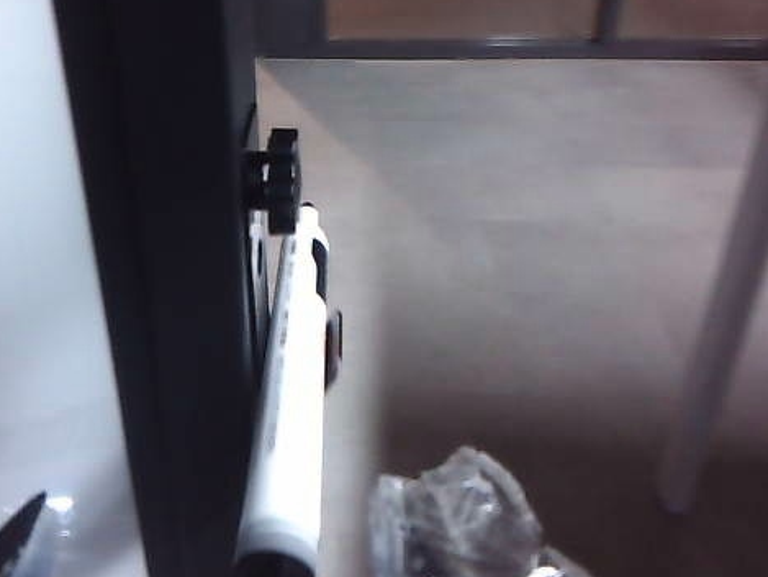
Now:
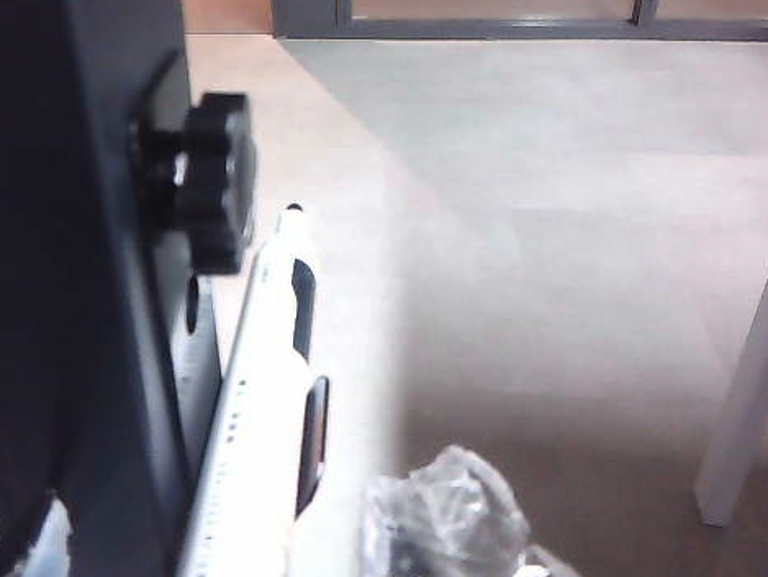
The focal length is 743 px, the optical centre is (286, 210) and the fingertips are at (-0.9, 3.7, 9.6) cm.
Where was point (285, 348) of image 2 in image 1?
[312, 292]
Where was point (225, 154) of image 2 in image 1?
[290, 165]
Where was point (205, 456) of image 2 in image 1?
[266, 357]
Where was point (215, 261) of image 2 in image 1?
[289, 223]
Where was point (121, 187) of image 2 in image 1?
[238, 181]
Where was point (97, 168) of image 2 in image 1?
[232, 167]
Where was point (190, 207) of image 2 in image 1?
[272, 193]
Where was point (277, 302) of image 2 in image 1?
[304, 265]
